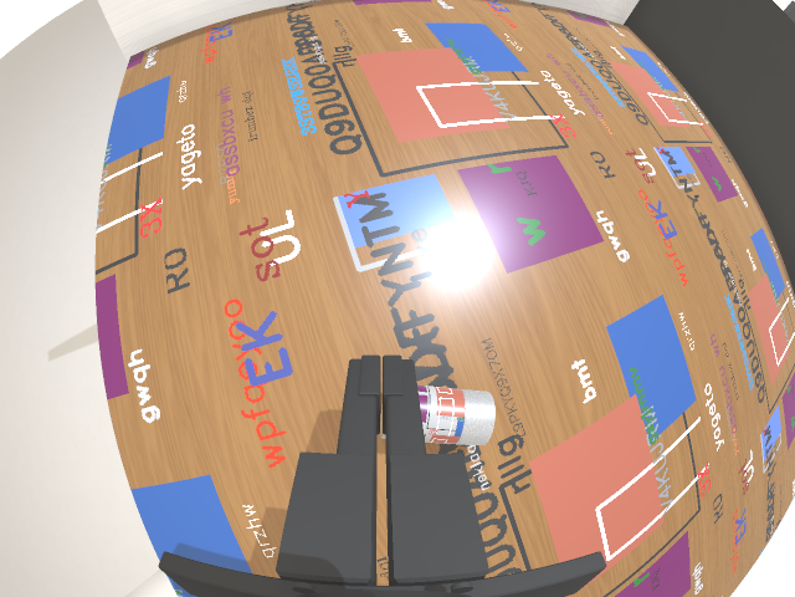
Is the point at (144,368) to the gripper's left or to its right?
left
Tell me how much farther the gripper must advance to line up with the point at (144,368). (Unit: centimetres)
about 2.5 centimetres
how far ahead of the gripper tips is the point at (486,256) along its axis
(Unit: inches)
about 3.8 inches
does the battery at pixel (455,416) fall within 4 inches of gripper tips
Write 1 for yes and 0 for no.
1
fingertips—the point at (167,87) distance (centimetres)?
about 36.8 centimetres
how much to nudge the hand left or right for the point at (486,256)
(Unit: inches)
right 3.0 inches
